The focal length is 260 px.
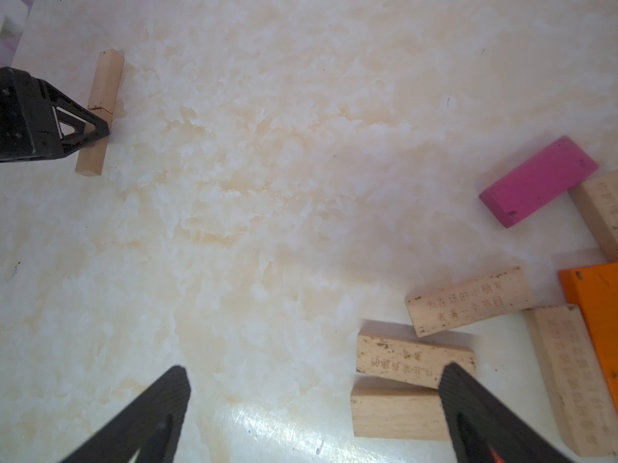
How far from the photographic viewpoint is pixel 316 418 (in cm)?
20.0

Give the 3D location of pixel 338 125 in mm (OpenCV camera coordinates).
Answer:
(27, -90, 238)

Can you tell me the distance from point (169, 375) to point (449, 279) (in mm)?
184

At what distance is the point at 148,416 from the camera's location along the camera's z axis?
73mm

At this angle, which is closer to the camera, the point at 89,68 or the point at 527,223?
the point at 527,223

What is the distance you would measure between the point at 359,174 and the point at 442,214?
7.2 centimetres

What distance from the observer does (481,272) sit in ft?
0.611

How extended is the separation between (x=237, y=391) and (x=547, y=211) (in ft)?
0.887

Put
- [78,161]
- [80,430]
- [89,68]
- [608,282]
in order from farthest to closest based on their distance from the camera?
[89,68] → [78,161] → [80,430] → [608,282]

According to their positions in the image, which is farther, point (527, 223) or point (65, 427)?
point (65, 427)

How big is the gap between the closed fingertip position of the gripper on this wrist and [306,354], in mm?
123

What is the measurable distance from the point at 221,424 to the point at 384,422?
0.136 metres

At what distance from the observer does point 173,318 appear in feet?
0.824

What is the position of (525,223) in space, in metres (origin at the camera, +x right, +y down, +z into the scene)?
(0.154, -0.005, 0.184)

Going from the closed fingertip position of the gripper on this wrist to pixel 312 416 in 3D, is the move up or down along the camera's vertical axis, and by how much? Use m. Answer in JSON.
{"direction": "down", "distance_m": 0.083}

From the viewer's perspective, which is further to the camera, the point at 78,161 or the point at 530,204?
the point at 78,161

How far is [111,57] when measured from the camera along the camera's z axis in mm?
326

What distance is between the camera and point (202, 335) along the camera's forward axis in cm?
23.9

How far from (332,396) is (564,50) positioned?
0.303 metres

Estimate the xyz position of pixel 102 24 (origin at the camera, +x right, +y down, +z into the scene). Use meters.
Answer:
(-0.294, -0.274, 0.370)

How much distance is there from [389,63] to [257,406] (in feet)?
0.983

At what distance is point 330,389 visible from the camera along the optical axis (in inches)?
7.90

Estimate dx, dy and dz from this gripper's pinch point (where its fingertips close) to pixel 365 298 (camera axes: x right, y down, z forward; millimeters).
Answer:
(44, -2, 110)

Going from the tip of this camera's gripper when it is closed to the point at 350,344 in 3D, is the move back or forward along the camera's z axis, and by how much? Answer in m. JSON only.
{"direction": "forward", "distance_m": 0.107}

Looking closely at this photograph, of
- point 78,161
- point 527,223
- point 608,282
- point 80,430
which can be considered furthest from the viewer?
point 78,161

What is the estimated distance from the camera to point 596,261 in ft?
0.556

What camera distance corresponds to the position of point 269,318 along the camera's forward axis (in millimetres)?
224
